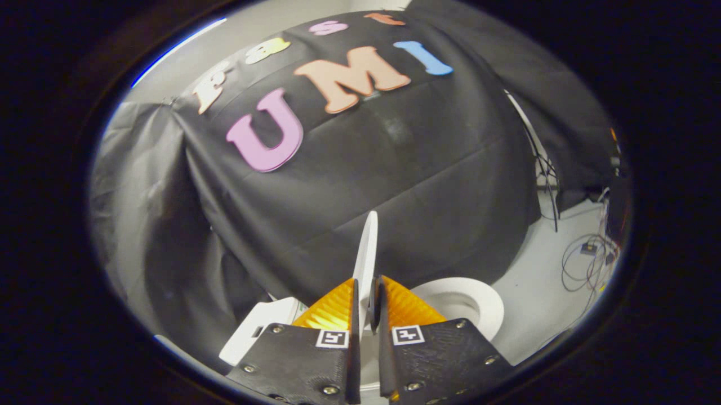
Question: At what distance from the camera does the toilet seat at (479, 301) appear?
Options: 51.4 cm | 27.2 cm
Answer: 27.2 cm

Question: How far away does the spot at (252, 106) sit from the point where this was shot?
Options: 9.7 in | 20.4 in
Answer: 20.4 in

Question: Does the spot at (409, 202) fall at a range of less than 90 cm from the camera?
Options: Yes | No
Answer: Yes

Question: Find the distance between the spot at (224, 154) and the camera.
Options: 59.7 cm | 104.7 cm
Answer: 59.7 cm

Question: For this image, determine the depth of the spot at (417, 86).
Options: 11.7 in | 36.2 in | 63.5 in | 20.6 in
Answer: 20.6 in

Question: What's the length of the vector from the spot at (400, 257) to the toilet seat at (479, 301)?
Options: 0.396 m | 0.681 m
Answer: 0.396 m

